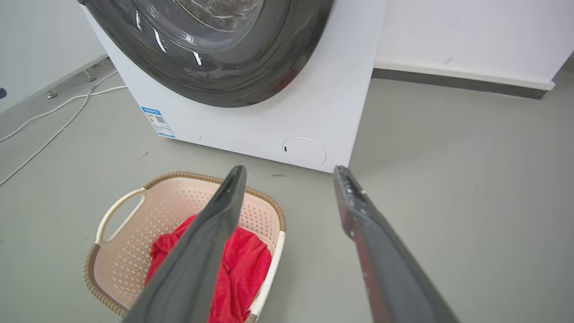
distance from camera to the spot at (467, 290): 16.3 inches
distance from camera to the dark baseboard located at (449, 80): 34.4 inches
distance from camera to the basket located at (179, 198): 19.6 inches
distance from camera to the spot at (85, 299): 17.4 inches
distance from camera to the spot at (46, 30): 35.3 inches
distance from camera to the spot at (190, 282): 2.6 inches
